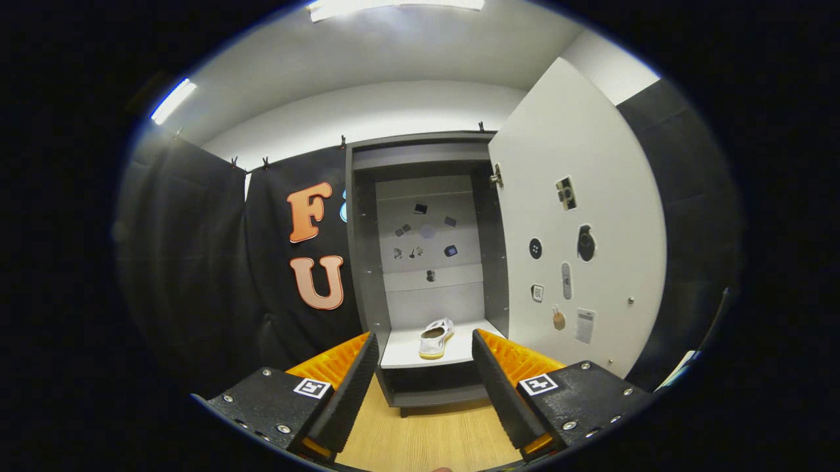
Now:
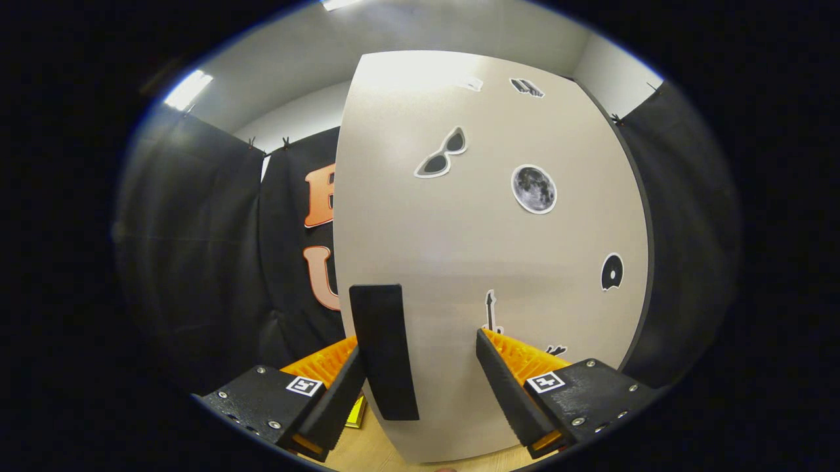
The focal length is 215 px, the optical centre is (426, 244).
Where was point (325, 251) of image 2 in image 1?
[309, 261]
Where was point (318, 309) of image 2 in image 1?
[305, 309]
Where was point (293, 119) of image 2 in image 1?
[269, 134]
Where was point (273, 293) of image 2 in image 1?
[266, 298]
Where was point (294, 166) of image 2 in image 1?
[275, 185]
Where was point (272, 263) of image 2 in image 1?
[262, 273]
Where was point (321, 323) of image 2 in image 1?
[308, 321]
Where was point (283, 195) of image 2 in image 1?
[267, 212]
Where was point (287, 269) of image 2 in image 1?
[276, 277]
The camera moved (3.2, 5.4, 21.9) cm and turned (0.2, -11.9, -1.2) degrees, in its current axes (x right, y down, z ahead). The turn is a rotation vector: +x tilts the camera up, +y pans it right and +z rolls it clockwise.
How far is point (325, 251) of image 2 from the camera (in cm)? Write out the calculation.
In image 1: (309, 261)
Lens distortion: too large to triangulate
Estimated depth: about 70.3 cm
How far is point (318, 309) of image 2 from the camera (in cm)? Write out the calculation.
In image 1: (305, 309)
Lens distortion: too large to triangulate
Estimated depth: about 68.2 cm
